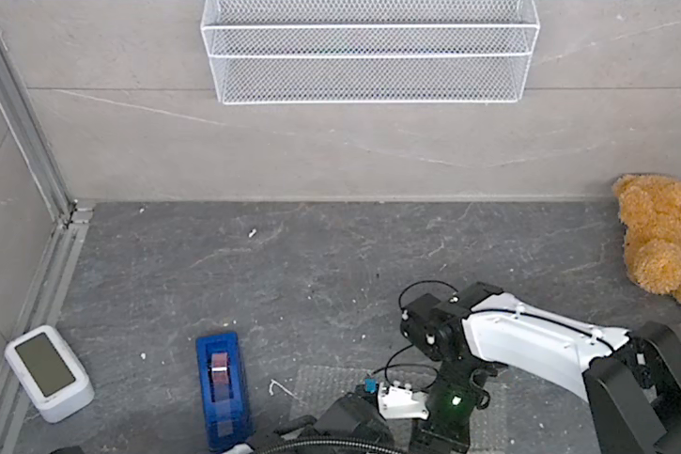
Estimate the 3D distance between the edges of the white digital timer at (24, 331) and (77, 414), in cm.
15.3
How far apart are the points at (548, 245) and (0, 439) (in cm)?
90.4
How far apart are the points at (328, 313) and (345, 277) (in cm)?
7.9
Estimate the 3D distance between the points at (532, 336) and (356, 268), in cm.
51.9
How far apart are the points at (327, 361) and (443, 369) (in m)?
0.256
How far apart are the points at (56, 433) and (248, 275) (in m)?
0.367
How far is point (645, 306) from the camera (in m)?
1.097
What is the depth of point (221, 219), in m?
1.218
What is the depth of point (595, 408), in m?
0.575
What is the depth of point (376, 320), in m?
1.077
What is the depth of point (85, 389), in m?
0.955
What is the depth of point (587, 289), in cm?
111.6
